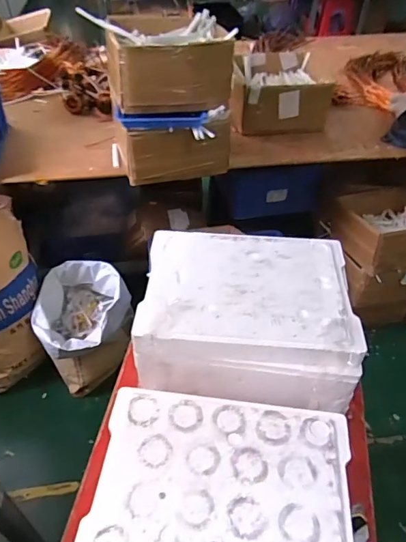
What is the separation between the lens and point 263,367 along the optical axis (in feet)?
2.403

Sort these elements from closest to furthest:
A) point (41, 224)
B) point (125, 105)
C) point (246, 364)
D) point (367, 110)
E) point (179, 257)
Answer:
1. point (246, 364)
2. point (179, 257)
3. point (125, 105)
4. point (367, 110)
5. point (41, 224)

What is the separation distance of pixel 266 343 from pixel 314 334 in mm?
81

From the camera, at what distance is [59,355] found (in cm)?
142.6

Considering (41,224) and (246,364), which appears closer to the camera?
(246,364)

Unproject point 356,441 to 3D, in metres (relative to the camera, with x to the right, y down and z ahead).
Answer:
(0.292, 0.324, 0.836)

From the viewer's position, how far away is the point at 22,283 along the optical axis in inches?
58.02

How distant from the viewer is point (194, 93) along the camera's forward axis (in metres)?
1.186

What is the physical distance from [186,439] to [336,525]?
0.239m

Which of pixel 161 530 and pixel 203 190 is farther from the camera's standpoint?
pixel 203 190

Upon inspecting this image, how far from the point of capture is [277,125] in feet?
5.040

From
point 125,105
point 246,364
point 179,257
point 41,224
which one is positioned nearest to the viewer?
point 246,364

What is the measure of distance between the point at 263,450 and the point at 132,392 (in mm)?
234

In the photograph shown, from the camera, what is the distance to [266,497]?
624 millimetres

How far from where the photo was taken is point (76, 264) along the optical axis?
5.247ft

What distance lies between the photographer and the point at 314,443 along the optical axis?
681 millimetres

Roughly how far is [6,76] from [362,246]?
1.540 meters

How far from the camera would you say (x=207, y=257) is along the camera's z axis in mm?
864

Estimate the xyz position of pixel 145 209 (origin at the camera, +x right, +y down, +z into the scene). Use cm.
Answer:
(-23.2, -24.6, 176.5)

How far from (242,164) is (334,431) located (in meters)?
0.948

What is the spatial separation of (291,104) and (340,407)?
110.3cm

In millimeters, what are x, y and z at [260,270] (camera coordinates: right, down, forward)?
(108, 0, 832)

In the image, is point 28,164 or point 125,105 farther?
point 28,164
